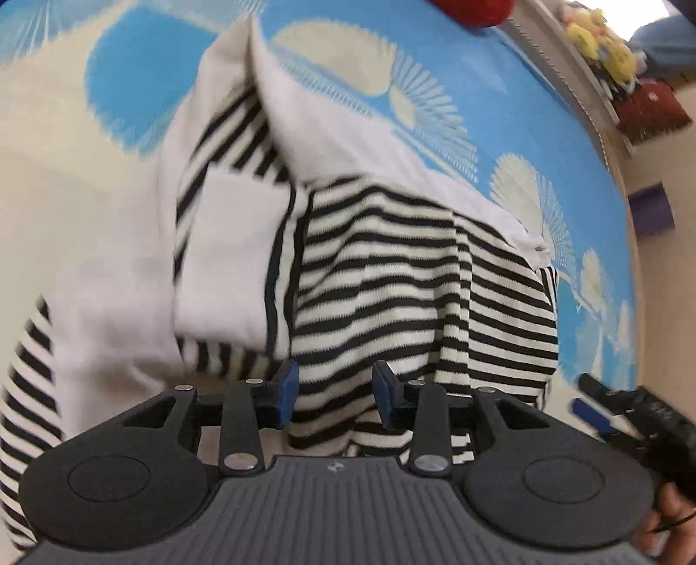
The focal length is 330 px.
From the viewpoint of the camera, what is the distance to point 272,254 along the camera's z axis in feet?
0.58

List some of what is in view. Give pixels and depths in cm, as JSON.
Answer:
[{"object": "blue sheet", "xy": [500, 100], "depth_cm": 39.9}]

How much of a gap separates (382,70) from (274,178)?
0.20 meters

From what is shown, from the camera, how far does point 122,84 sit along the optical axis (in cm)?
14.8

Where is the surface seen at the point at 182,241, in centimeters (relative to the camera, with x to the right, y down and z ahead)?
(-8.3, -2.5, 15.6)

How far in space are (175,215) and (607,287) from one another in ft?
2.43

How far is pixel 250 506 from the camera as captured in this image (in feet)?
0.15

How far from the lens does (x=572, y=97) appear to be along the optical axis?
74.9 centimetres

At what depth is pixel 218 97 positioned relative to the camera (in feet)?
0.58

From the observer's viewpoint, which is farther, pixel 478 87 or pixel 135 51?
pixel 478 87

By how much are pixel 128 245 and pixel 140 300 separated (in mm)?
31

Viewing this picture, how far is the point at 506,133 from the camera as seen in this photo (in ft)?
1.25

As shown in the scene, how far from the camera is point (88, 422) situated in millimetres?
119

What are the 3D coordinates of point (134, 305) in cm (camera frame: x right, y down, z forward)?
(-10.5, 0.9, 14.2)

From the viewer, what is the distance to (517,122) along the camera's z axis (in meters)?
0.41

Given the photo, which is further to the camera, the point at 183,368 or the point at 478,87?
the point at 478,87

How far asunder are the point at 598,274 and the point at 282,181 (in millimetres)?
621
